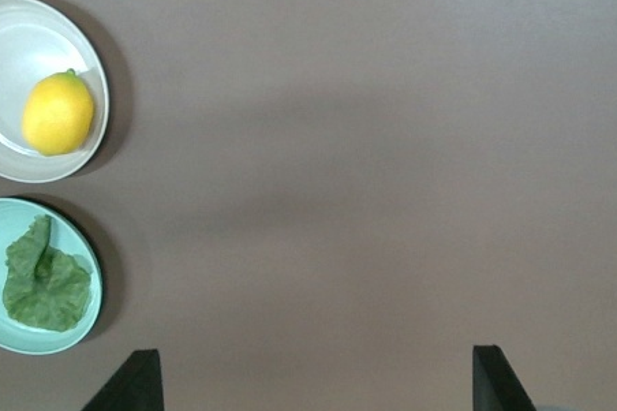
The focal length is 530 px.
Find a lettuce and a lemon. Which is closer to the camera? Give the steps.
Lettuce: pixel (45, 295), depth: about 62.6 cm
Lemon: pixel (58, 111), depth: about 51.7 cm
Comparison: 51.7 < 62.6
Closer: lemon
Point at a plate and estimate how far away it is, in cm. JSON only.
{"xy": [3, 43], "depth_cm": 55.8}
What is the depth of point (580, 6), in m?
0.499
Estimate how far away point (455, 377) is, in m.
0.612
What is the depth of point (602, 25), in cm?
50.1
